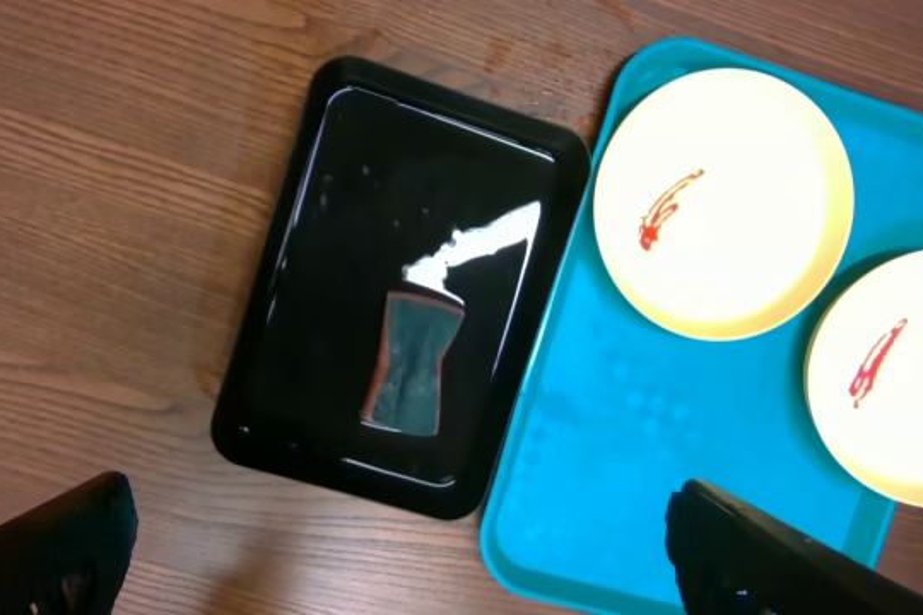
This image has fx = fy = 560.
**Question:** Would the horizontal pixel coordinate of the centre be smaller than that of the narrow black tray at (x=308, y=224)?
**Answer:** no

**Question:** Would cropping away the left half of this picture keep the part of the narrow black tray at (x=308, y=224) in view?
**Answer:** no

